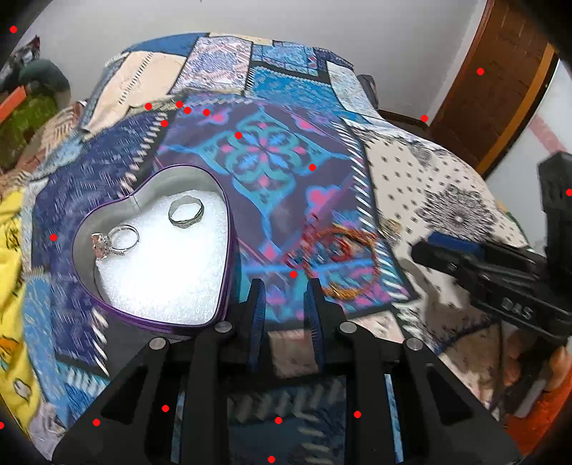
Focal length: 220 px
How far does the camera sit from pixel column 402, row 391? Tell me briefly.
5.1 cm.
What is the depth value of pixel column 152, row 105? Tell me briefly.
19.8 cm or so.
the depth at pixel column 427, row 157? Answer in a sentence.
It's 25.1 cm away.
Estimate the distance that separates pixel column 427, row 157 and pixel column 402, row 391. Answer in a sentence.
My estimate is 30.0 cm.
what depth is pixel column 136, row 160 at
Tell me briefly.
15.0 cm or so.
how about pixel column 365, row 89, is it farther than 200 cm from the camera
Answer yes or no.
No.
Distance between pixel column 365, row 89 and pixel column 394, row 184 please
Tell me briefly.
Roughly 138.2 cm in a straight line.
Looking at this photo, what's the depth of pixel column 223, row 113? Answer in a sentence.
The camera is 19.5 cm from pixel column 223, row 113.
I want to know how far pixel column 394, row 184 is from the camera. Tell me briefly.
21.4 cm.
